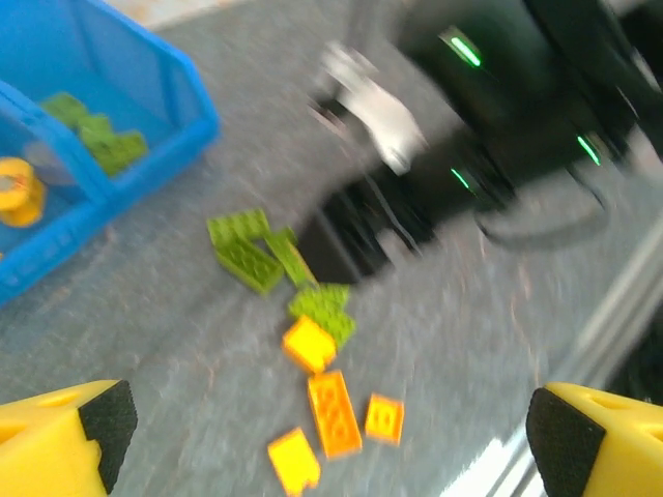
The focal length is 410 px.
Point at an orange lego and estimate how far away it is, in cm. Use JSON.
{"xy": [339, 434], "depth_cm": 34.8}
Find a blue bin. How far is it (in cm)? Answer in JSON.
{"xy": [77, 47], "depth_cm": 49.8}
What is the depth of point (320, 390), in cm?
36.3
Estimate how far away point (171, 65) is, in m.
0.422
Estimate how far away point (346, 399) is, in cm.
36.1
